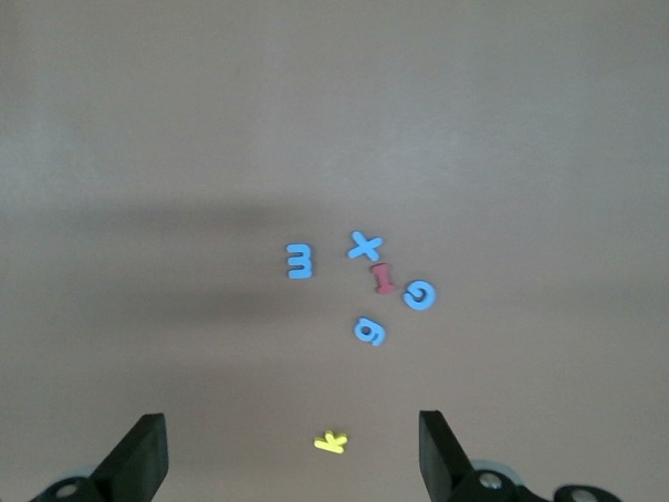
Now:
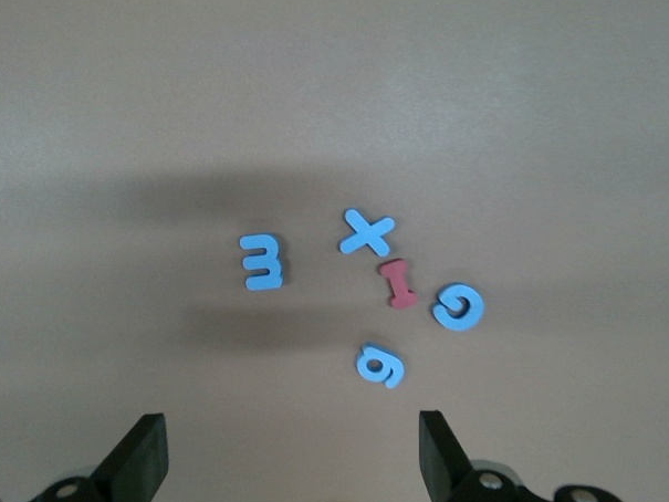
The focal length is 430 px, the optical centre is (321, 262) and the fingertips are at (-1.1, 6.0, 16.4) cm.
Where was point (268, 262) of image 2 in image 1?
[303, 261]
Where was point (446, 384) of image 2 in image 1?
[411, 345]
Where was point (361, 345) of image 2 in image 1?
[357, 317]
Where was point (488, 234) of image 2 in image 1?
[439, 251]
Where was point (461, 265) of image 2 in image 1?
[423, 269]
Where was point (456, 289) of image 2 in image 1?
[418, 283]
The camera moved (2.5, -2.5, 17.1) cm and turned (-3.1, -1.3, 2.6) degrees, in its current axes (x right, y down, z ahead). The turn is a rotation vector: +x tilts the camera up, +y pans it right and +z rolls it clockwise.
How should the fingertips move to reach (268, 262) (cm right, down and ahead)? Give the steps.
Same point in image 1: (303, 261)
Lens distortion: small
Corrected for the turn = (303, 261) rotated by (3.1, 1.3, -2.6) degrees = (312, 238)
Disparity in x = 312 − 268 = 44 px
Pixels from centre = 312 − 321 = -9 px
Depth = (focal length × move right − pixels from centre × move ahead) / disparity = (430 × 2.5 − (-9) × 17.1) / 44 = (1075 − (-153.9)) / 44 = 1228.9 / 44 = 27.9 cm
Right of the camera = (x − centre x) × depth / focal length = (268 − 321) × 27.9 / 430 = -3.4 cm
Down from the camera = (y − centre y) × depth / focal length = (262 − 262) × 27.9 / 430 = 0.0 cm
Offset = (right, down, depth) − fingertips = (-3.4, 0.0, 27.9) − (-1.1, 6.0, 16.4) = (-2.3, -6.0, 11.5) cm
Is that point where the fingertips would close? no
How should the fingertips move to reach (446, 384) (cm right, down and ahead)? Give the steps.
Same point in image 1: (411, 345)
Lens distortion: small
Corrected for the turn = (411, 345) rotated by (3.1, 1.3, -2.6) degrees = (424, 317)
Disparity in y = 317 − 384 = -67 px
Pixels from centre = 317 − 262 = 55 px
Depth = (focal length × move down − pixels from centre × move ahead) / disparity = (430 × (-2.5) − 55 × 17.1) / (-67) = (-1075 − 940.5) / (-67) = -2015.5 / (-67) = 30.1 cm
Right of the camera = (x − centre x) × depth / focal length = (446 − 321) × 30.1 / 430 = 8.8 cm
Down from the camera = (y − centre y) × depth / focal length = (384 − 262) × 30.1 / 430 = 8.5 cm
Offset = (right, down, depth) − fingertips = (8.8, 8.5, 30.1) − (-1.1, 6.0, 16.4) = (9.9, 2.5, 13.7) cm
Is that point where the fingertips would close? no
